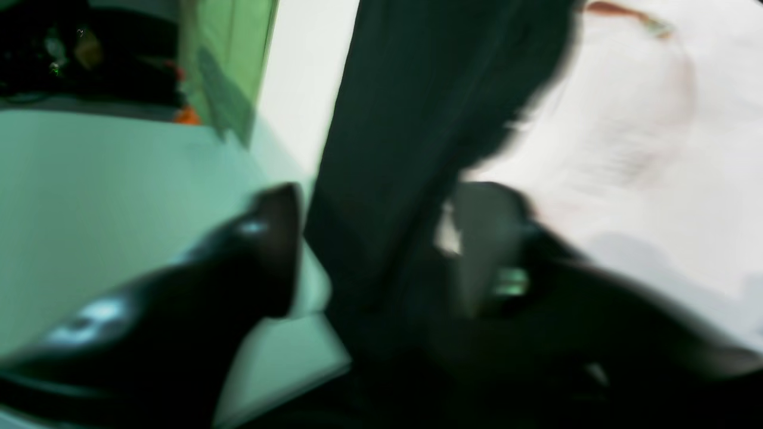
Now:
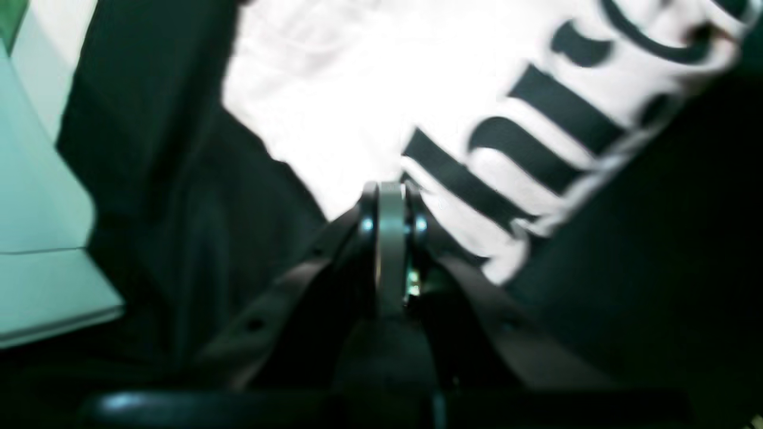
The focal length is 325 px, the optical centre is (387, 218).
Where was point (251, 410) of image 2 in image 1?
on the gripper
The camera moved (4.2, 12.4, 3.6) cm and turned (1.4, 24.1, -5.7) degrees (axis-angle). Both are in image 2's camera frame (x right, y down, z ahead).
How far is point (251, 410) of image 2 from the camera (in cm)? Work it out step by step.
Match in image 1: it moves with the camera, so can't triangulate
Depth ≈ 4.0 cm
